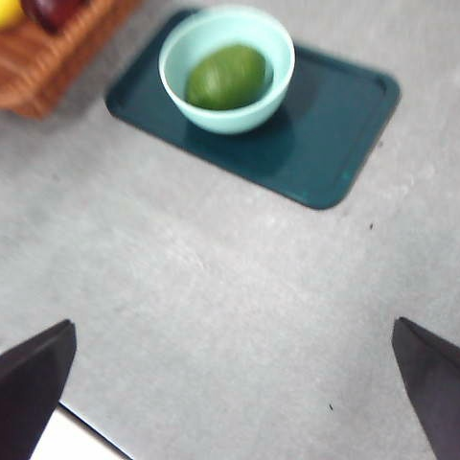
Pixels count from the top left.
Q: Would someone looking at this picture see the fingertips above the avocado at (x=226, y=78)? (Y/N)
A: N
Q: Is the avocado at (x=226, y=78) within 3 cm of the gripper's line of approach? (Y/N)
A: N
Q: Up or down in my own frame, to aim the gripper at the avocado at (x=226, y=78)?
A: up
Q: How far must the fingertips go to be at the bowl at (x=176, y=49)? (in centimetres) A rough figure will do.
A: 34 cm
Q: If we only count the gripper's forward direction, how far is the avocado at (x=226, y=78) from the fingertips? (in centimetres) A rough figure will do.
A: 30 cm
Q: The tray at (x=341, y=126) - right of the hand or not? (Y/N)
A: Y
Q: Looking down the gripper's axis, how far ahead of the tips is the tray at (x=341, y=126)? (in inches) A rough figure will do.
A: 12 in
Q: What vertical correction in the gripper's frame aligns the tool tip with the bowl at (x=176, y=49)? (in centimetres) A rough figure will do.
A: 8 cm up
